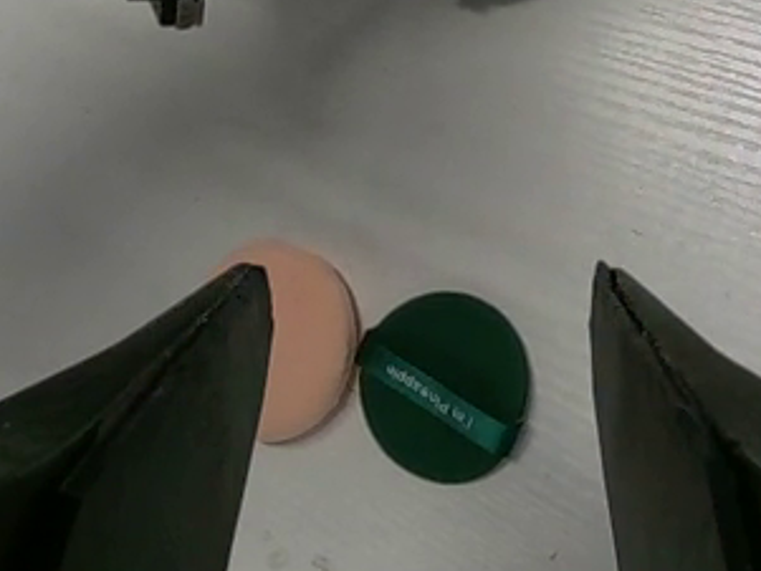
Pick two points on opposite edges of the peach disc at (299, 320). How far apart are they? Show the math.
Actual span ≈ 5.6 cm
Endpoints: (286, 243), (318, 427)
Span in the image = √((318 - 286)² + (427 - 243)²) = 187 px
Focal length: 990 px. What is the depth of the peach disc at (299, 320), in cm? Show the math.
Distance from the camera = focal length × actual span / span in the image = 990 × 5.6 / 187 = 29.6 cm
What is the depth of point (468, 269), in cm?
28.3
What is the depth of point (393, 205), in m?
0.296
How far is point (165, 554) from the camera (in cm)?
9.9
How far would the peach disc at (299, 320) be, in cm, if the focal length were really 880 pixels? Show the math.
Distance from the camera = focal length × actual span / span in the image = 880 × 5.6 / 187 = 26.4 cm
